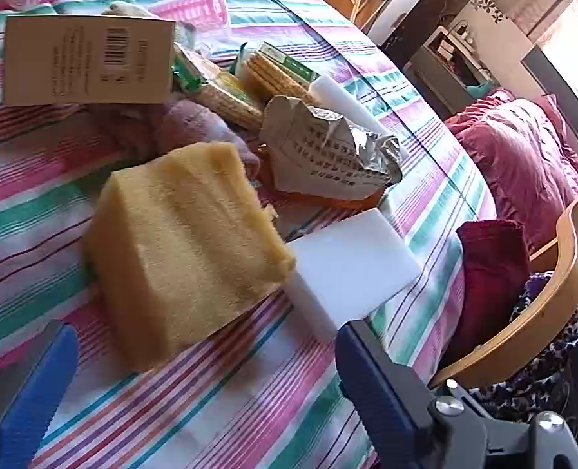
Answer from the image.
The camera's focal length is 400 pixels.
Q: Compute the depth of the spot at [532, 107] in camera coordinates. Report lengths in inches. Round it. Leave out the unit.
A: 65
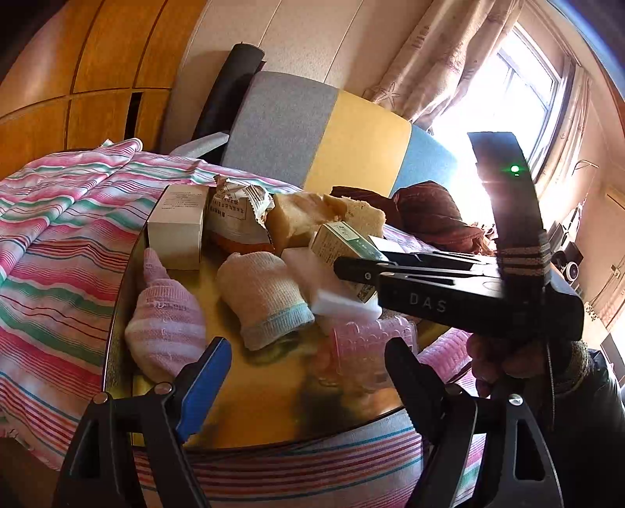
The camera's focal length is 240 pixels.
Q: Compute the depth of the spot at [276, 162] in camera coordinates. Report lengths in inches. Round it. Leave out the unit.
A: 36
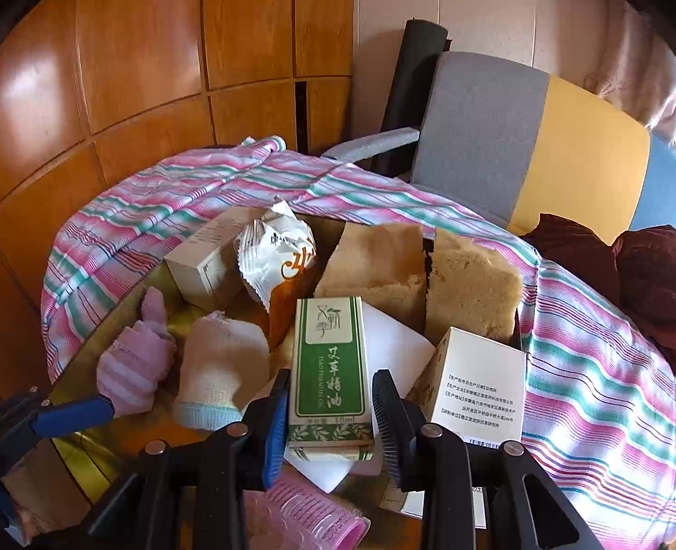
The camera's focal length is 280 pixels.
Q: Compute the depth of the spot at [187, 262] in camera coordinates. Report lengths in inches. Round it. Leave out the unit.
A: 8
